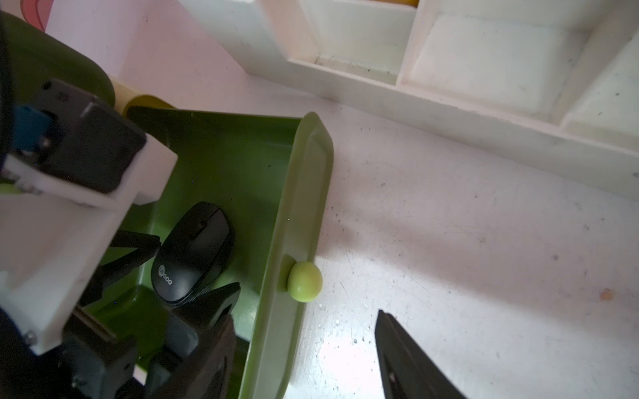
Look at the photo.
Q1. From the tips of the fingers, how far forward along the approach axis is the black mouse in mm?
A1. 96 mm

Q2. Lateral shift needed to align the end effector with the black mouse in mm?
A2. 108 mm left

